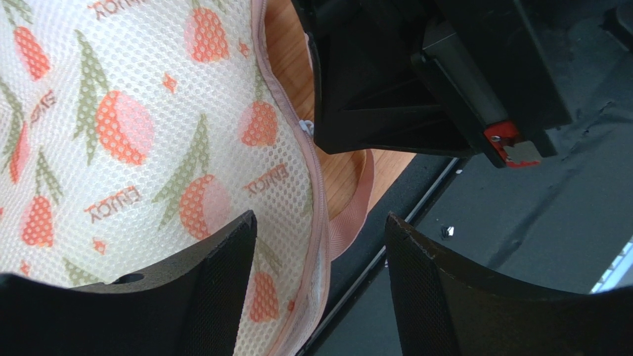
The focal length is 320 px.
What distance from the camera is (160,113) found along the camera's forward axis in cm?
13.9

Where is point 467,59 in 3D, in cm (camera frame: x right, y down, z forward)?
(3.1, -2.6, 6.7)

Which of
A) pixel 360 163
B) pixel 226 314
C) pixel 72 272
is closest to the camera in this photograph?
pixel 226 314

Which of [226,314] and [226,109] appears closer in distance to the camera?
[226,314]

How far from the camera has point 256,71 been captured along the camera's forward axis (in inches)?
5.99

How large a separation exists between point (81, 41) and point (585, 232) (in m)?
0.297

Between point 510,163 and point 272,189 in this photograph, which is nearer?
point 510,163

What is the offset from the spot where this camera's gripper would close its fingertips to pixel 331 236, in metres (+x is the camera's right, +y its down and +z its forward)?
(0.007, 0.014, 0.047)

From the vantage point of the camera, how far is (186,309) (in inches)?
2.95

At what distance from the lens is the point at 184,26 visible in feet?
0.458

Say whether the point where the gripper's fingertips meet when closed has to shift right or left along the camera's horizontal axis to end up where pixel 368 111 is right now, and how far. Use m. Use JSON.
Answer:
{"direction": "right", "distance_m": 0.018}

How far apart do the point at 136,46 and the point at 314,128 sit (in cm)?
8.3

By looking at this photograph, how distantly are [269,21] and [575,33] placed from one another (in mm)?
198

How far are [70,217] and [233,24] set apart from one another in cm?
11.0

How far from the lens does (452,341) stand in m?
0.073

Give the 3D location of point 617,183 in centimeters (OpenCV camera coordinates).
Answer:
(19.4, 0.2, 20.8)

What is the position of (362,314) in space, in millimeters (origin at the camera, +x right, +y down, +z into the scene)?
(26, 83, 198)

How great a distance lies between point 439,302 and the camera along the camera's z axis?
81 mm

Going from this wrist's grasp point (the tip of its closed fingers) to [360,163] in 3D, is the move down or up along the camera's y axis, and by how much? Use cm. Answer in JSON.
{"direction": "up", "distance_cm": 3.0}

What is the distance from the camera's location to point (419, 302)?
0.097m

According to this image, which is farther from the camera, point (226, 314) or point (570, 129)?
point (570, 129)

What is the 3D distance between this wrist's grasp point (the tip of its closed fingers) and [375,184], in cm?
6.5

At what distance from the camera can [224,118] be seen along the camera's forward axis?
147 mm

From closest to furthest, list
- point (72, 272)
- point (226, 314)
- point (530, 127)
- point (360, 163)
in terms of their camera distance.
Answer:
1. point (530, 127)
2. point (226, 314)
3. point (72, 272)
4. point (360, 163)

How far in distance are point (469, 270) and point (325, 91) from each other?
0.078 metres

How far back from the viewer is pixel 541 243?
0.673ft

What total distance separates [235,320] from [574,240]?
8.52 inches
